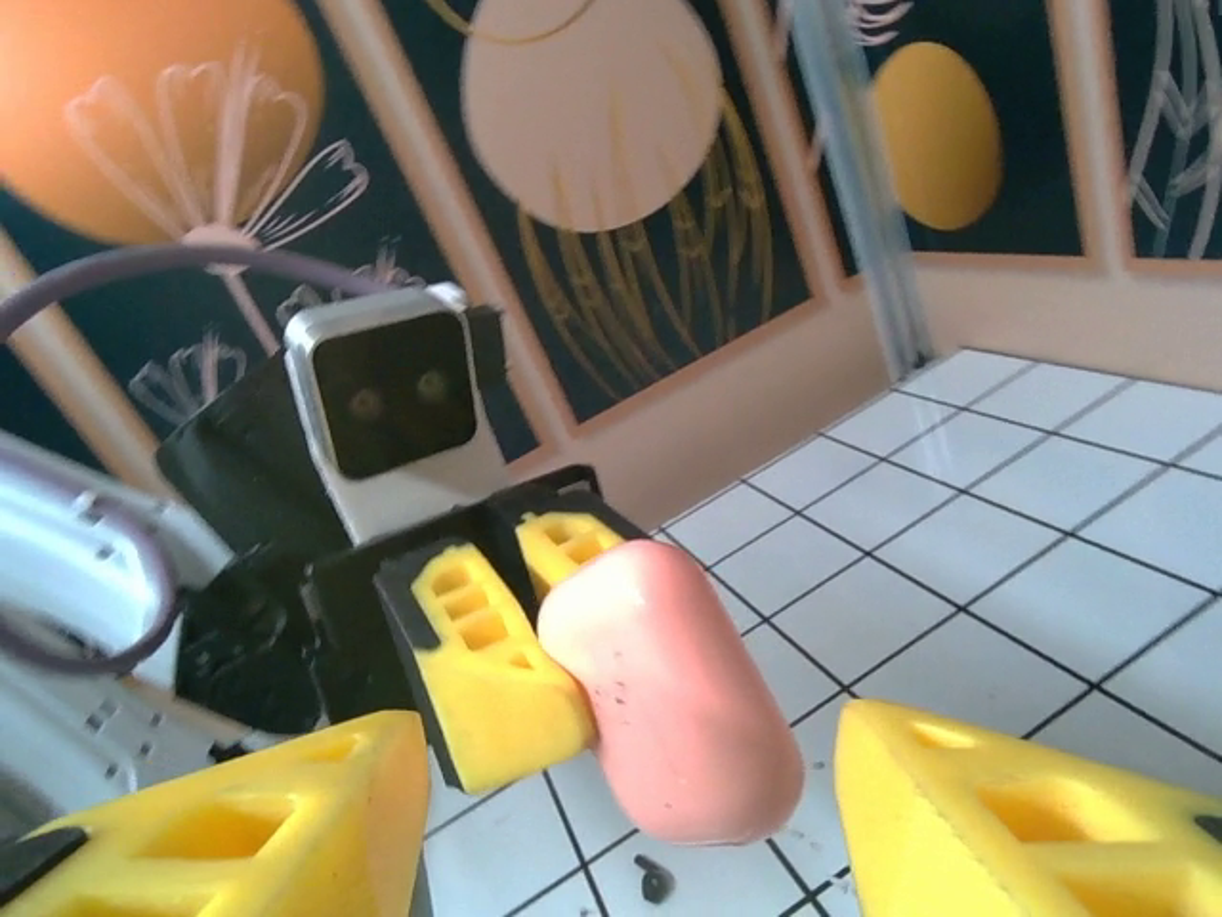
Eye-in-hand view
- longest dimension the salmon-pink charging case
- Around 58 mm long.
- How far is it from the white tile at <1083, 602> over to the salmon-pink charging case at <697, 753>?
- Around 450 mm, point to point.
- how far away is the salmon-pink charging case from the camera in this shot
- 131 mm.
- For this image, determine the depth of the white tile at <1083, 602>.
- Roughly 476 mm from the viewpoint.
